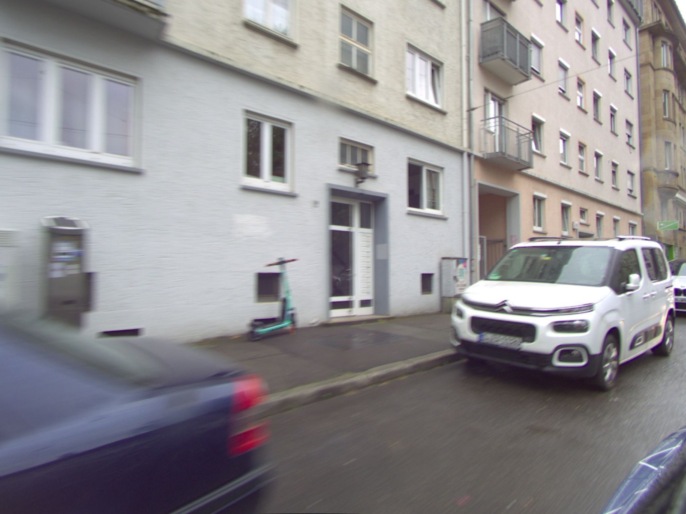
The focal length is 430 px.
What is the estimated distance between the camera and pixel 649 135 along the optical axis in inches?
1114

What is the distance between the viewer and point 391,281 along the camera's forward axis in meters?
9.71

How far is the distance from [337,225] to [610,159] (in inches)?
668

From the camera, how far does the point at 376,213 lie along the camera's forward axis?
967 cm

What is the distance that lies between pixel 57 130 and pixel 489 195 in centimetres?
1328

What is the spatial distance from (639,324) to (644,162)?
82.0 ft

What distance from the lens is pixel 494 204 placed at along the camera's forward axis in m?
15.1

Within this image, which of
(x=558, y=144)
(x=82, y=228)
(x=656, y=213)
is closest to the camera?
(x=82, y=228)

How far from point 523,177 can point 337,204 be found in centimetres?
724

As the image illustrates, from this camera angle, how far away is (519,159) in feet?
42.7

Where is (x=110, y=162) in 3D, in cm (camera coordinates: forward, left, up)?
(559, 318, 124)

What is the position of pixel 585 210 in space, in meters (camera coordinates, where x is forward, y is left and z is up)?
(19.33, -10.47, 1.95)

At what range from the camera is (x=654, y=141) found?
28175 mm

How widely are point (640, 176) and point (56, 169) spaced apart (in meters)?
28.9

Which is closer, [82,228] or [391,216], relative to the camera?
[82,228]

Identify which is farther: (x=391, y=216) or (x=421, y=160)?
(x=421, y=160)

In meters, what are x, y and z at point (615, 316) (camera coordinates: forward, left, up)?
(5.15, -3.12, -0.66)

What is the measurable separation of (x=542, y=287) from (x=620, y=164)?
21.5 metres

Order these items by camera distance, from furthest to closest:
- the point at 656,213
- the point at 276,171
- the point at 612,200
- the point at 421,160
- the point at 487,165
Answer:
1. the point at 656,213
2. the point at 612,200
3. the point at 487,165
4. the point at 421,160
5. the point at 276,171

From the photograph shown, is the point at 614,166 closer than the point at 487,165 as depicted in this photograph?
No

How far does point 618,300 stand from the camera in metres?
5.20

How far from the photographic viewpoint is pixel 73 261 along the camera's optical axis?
15.9 feet

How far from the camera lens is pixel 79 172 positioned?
527 cm
